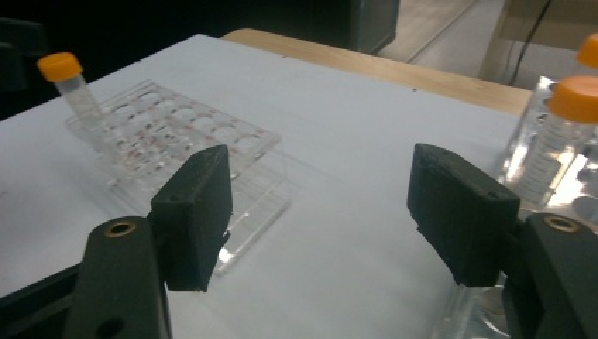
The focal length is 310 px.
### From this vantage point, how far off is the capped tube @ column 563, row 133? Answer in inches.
5.0

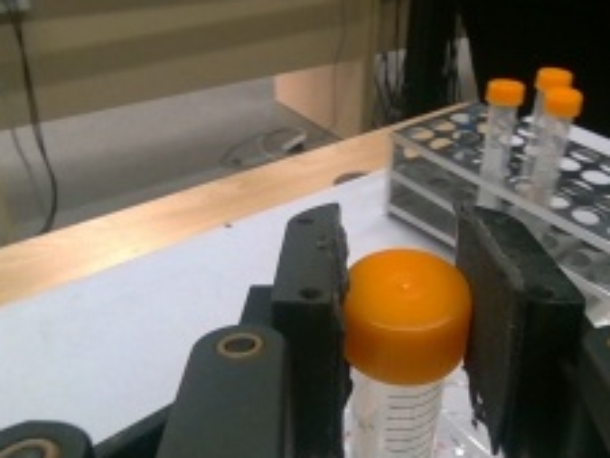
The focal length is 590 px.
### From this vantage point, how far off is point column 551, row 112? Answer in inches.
13.7

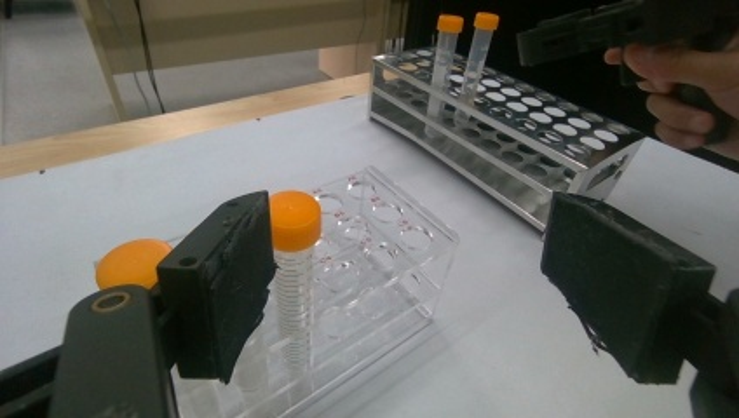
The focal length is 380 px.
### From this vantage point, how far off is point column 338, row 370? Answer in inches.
8.3

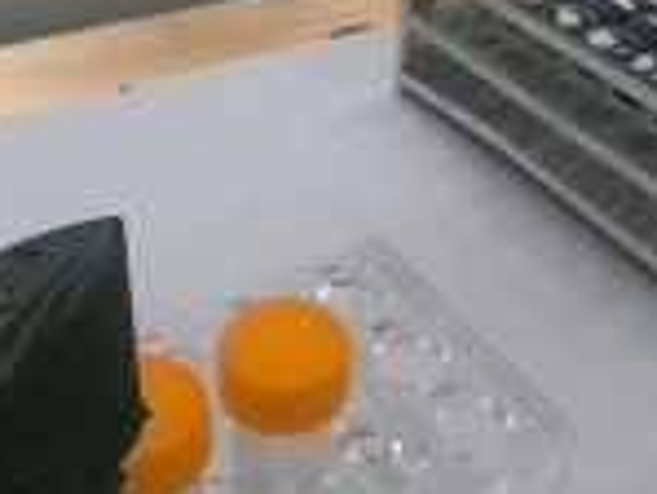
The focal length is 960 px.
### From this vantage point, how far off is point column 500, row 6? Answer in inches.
14.7

